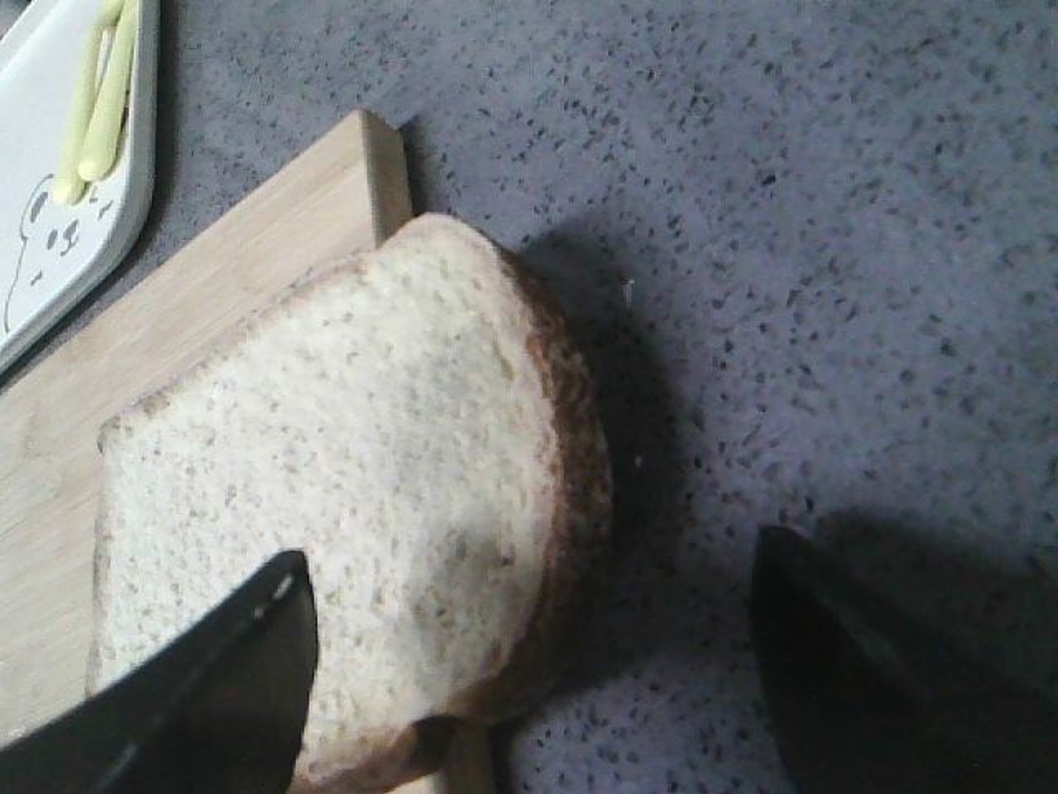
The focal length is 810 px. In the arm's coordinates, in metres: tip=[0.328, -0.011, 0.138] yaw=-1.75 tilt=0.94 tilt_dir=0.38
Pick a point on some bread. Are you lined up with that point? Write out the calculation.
Bread: pixel (394, 422)
Where the gripper would land if lowered straight down: (586, 608)
Error right in the image ≈ -0.036 m
Error up in the image ≈ 0.037 m
Image right, in the arm's axes = (cos(yaw), sin(yaw)) = (cos(-1.75), sin(-1.75)) = (-0.178, -0.984)
Image up, in the arm's axes = (-sin(yaw), cos(yaw)) = (0.984, -0.178)
Move = error right × image right + error up × image up = -0.036 × (-0.178, -0.984) + 0.037 × (0.984, -0.178) = (0.043, 0.029) m
Target = tip + move = (0.328, -0.011) + (0.043, 0.029) = (0.371, 0.018) m
Distance to move = √(0.043² + 0.029²) = 0.052 m
Lined up (within 0.02 m)? 0.052 ≥ 0.02, so no
